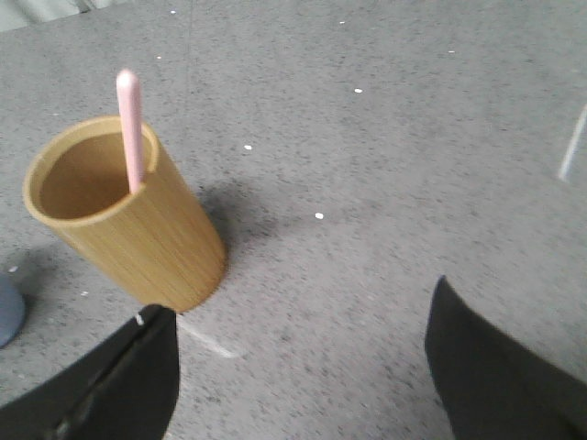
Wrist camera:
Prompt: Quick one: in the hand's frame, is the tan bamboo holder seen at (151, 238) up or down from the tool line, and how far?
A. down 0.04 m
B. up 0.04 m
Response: A. down 0.04 m

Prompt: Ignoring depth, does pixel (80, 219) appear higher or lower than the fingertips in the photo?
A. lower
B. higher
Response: B. higher

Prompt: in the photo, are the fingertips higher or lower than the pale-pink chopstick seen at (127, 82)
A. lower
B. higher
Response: A. lower

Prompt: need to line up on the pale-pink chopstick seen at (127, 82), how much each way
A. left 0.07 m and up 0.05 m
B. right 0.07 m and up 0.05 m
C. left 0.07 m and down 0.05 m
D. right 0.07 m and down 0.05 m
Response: A. left 0.07 m and up 0.05 m

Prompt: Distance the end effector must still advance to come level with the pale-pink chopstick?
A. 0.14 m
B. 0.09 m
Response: B. 0.09 m

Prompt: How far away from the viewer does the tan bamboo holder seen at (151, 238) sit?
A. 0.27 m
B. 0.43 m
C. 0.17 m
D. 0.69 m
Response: A. 0.27 m

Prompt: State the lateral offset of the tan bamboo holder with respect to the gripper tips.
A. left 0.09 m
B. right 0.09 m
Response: A. left 0.09 m

